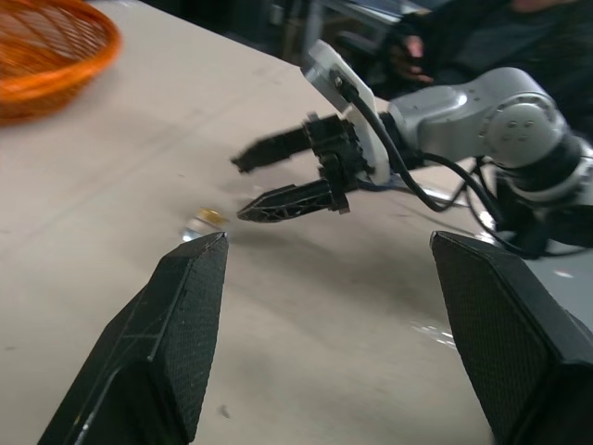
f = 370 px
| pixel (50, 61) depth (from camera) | 0.460 metres |
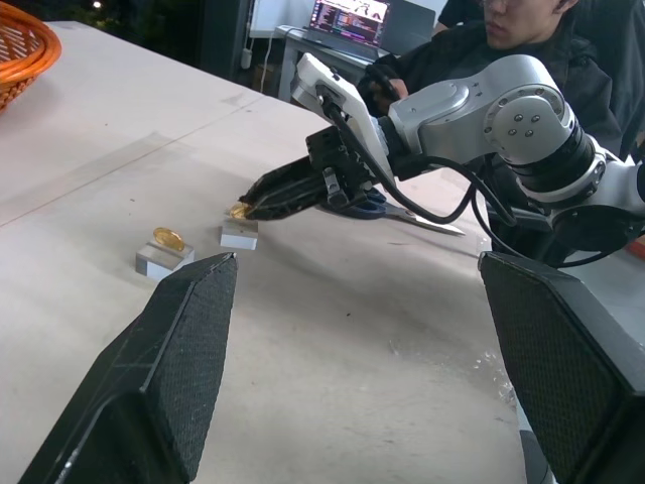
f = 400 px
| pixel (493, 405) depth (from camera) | 0.267 metres |
